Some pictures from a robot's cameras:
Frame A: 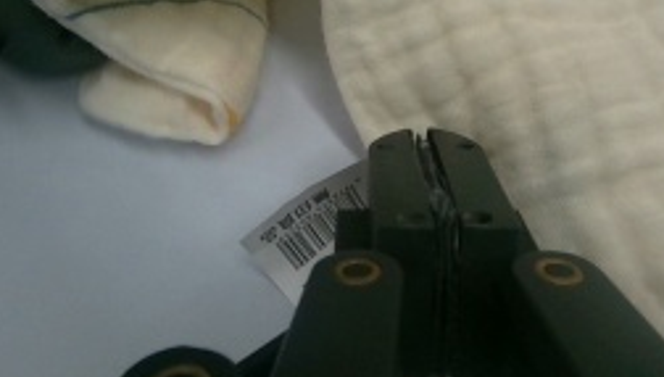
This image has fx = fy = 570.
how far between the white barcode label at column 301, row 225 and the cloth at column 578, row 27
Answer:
Roughly 66mm
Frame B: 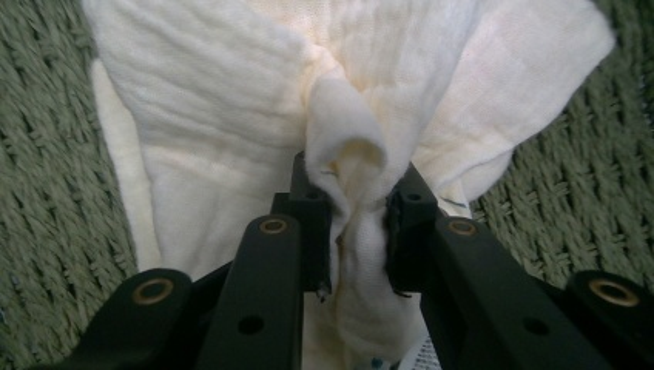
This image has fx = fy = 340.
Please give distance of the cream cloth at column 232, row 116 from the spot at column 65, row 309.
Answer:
Roughly 87mm
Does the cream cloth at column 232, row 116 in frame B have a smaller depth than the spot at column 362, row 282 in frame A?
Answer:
No
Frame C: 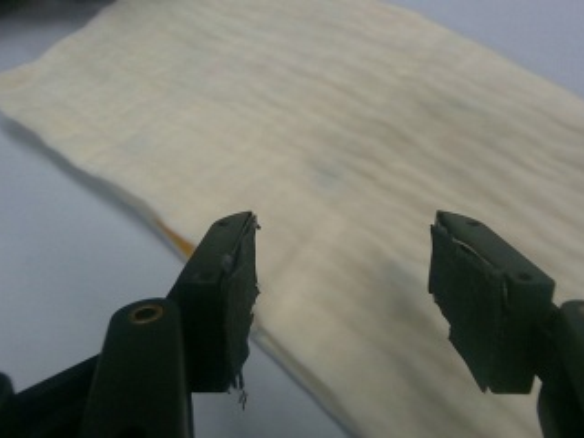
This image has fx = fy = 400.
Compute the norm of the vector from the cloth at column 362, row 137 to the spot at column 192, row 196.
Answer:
Roughly 74mm
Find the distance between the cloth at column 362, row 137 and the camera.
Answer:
Roughly 166mm
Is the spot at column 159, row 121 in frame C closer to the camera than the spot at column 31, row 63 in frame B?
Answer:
No
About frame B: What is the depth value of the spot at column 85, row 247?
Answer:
Roughly 109mm
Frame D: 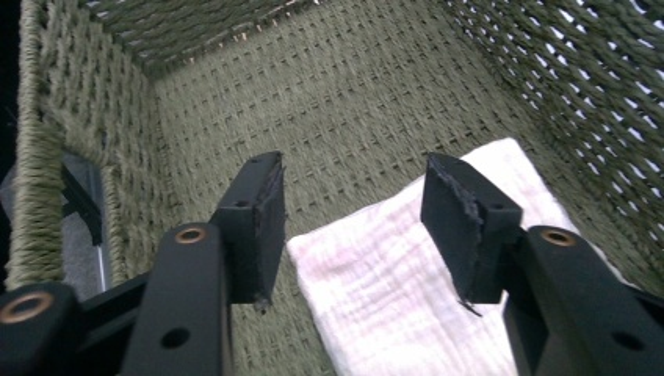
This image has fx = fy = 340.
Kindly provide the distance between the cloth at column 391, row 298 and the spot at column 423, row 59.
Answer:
Roughly 177mm
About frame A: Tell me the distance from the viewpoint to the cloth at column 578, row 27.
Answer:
Roughly 108mm
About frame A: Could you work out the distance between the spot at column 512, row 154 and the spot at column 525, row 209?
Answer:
Roughly 10mm
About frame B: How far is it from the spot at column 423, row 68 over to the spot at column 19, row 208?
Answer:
Roughly 133mm
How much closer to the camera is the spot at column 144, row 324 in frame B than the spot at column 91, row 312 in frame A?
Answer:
62mm
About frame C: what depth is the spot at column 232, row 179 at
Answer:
Roughly 164mm
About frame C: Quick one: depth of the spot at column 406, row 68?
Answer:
Roughly 180mm
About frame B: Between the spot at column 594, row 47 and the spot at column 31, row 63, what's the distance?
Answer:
Roughly 173mm
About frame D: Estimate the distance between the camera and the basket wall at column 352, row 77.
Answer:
Roughly 261mm
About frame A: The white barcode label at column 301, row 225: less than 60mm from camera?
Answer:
No
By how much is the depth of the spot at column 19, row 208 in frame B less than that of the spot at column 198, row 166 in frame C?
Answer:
63mm
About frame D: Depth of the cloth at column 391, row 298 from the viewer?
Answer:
Roughly 180mm
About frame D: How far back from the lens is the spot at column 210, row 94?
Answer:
Roughly 284mm
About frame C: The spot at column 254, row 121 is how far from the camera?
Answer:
Roughly 177mm
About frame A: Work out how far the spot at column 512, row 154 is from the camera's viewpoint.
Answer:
Roughly 100mm
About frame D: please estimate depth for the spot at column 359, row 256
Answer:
Roughly 186mm
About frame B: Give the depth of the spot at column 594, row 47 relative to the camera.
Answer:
Roughly 101mm
